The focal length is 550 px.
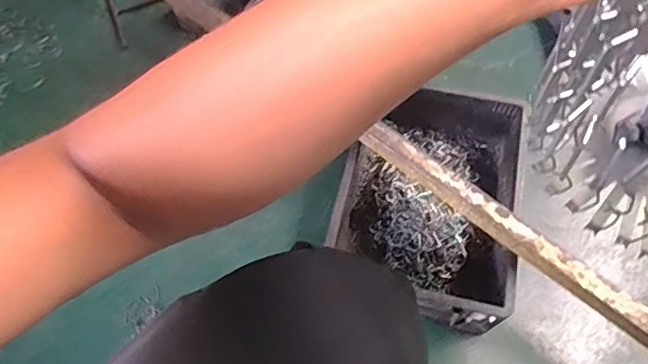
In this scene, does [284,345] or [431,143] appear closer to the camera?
[284,345]

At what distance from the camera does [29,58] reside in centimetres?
104.8

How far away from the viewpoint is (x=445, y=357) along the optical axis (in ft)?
2.51

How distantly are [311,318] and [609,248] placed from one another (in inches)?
27.70

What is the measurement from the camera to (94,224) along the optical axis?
0.814ft

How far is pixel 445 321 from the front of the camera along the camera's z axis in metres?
0.78

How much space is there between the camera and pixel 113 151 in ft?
0.85

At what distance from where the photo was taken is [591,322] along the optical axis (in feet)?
2.60

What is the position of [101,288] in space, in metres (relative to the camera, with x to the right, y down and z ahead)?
(-0.323, 0.155, 0.804)

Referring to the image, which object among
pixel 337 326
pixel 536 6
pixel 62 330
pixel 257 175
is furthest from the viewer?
pixel 62 330

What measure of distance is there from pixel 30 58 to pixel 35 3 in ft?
0.46

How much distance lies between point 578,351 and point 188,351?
65.6 cm

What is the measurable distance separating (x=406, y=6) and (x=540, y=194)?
0.78 meters

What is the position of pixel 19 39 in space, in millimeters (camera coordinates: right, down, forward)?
(-582, -273, 1056)

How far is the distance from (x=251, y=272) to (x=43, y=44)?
936 millimetres

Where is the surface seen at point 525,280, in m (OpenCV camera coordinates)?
(0.295, 0.144, 0.807)

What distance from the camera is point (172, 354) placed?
31.7 cm

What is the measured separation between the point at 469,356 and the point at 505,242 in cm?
18.6

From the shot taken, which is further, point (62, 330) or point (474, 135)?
point (474, 135)

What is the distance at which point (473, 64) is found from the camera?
103.3 cm

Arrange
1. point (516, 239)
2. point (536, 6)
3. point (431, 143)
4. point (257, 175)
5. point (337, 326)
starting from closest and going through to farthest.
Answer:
point (536, 6), point (257, 175), point (337, 326), point (516, 239), point (431, 143)

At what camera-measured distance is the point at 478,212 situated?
2.314 feet

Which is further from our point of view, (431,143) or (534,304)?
(431,143)
